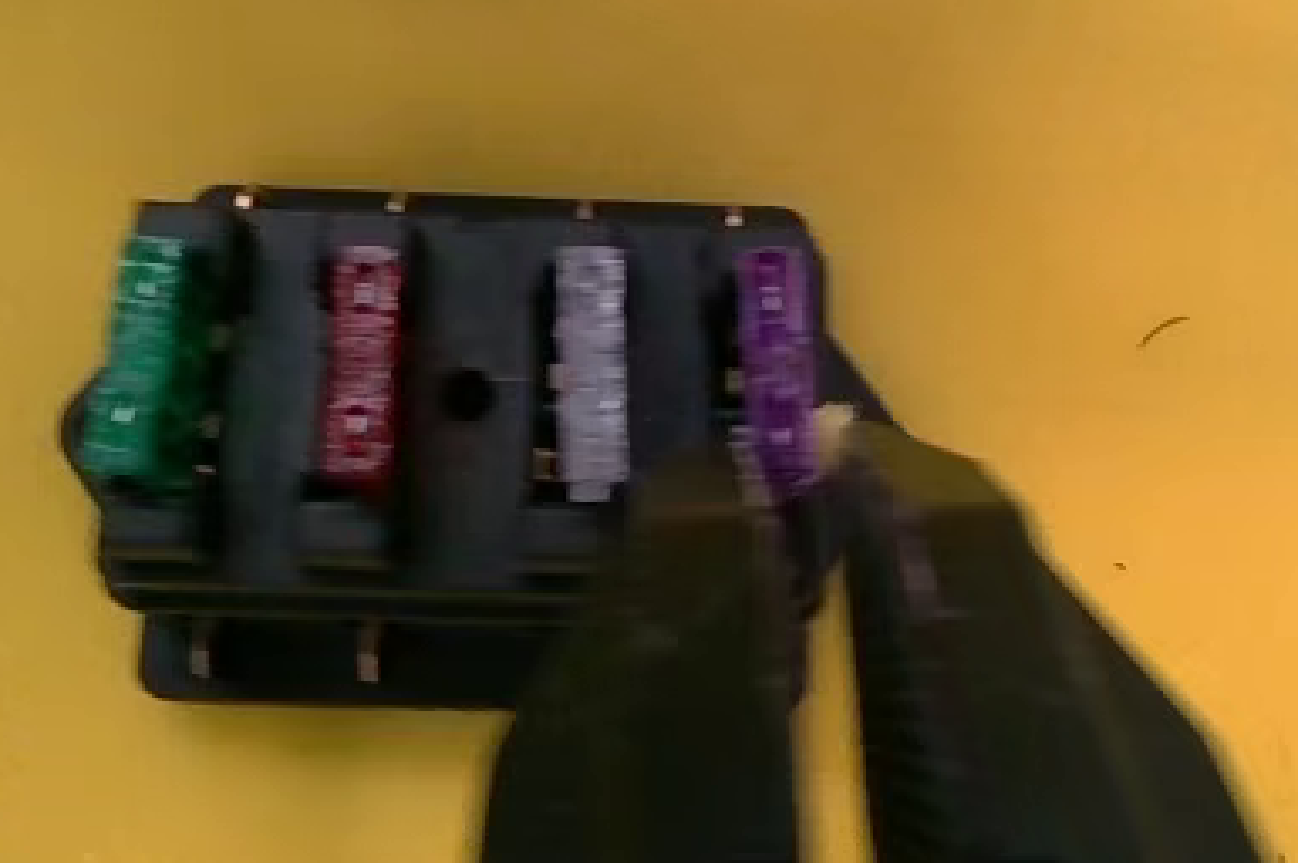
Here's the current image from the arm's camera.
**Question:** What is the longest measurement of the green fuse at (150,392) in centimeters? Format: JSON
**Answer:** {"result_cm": 2.2}

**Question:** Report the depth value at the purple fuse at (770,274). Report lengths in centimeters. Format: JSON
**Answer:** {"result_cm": 11.9}

